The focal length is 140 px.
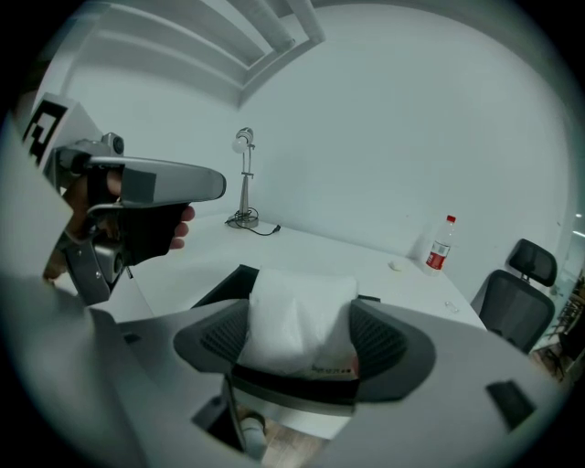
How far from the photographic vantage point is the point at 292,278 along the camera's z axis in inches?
3.83

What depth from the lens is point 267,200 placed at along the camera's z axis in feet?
2.436

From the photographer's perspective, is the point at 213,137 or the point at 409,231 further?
the point at 213,137

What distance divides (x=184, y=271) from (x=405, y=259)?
2.575ft

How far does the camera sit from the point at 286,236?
0.589m

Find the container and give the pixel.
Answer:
[226, 285]

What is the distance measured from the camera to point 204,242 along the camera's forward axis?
0.436m

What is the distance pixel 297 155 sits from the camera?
61.4cm

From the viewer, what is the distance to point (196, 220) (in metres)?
0.628

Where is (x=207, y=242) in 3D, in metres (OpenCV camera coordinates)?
(-0.309, 0.036, 0.439)

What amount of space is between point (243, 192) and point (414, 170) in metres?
0.741

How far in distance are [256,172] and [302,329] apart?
2.628 ft

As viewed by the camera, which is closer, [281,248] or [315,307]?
[315,307]

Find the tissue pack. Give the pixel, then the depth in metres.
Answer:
(300, 306), 0.083 metres

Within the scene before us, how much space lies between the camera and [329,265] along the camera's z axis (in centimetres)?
41.0

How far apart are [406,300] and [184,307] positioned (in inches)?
19.87

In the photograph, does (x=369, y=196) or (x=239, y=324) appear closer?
(x=239, y=324)

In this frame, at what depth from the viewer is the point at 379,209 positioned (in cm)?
52.4

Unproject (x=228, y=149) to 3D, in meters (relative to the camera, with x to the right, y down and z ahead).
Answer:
(-0.422, -0.521, 0.738)
